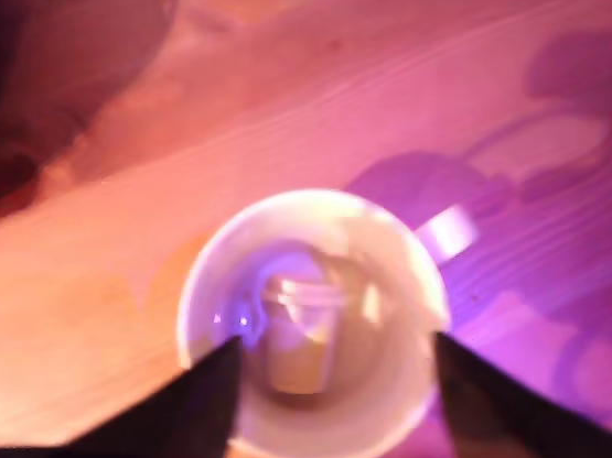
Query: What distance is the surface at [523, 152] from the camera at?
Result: 23.7 cm.
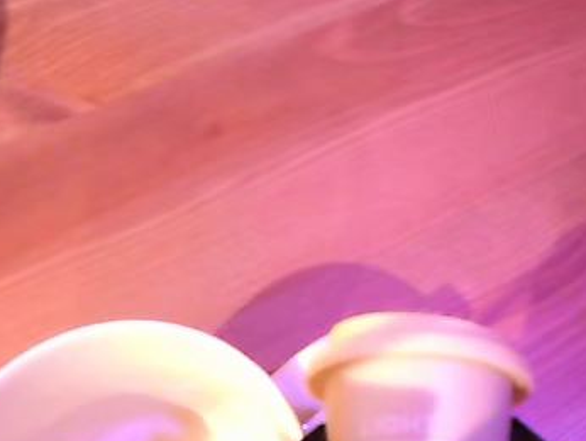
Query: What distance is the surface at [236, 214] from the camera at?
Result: 27.2 cm.
